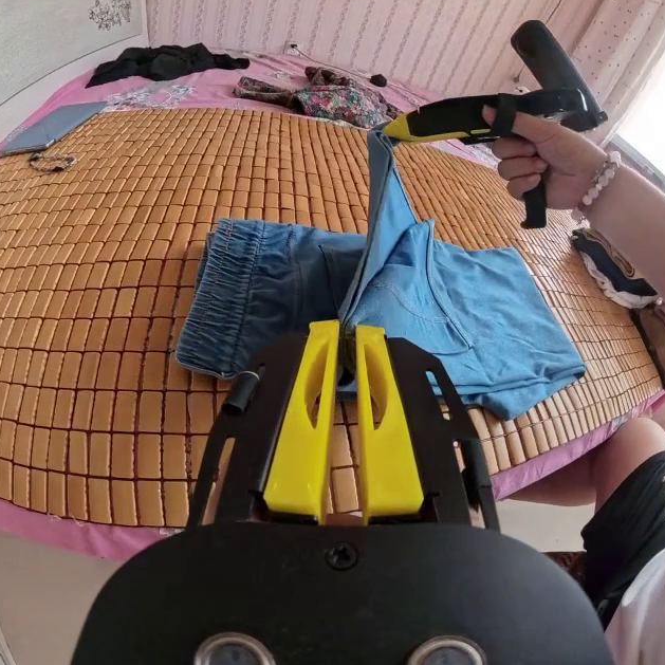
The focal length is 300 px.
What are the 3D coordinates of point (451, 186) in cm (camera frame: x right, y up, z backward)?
(26.8, 33.2, -59.3)

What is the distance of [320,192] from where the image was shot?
1.428 ft

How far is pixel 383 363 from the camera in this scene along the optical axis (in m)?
0.099

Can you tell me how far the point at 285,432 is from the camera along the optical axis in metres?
0.077

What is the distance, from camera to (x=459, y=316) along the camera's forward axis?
0.355m

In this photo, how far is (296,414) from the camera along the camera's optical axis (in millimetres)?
82

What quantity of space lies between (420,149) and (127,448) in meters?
0.840

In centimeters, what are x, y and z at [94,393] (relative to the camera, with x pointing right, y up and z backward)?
(-21.0, -5.5, -21.3)

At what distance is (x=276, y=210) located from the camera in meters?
0.386

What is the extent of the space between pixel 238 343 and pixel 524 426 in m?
0.323

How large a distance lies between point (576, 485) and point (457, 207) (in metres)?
0.611

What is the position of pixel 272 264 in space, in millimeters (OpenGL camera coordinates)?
(-62, 68, -296)

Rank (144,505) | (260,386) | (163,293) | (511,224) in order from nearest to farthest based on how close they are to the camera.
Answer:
(260,386) → (144,505) → (163,293) → (511,224)

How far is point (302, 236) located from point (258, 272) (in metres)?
0.077

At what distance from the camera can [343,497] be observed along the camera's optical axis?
22.1cm

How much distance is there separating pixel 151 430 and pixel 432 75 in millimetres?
2041

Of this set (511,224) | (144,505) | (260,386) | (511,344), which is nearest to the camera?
(260,386)

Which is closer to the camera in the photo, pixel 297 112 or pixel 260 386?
pixel 260 386

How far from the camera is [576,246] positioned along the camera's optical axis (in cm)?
63.6

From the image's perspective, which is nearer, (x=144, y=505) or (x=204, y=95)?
(x=144, y=505)

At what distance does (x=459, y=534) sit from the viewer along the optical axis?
4.8 centimetres

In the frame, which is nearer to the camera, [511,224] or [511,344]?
[511,344]

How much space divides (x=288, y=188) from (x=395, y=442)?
433 millimetres
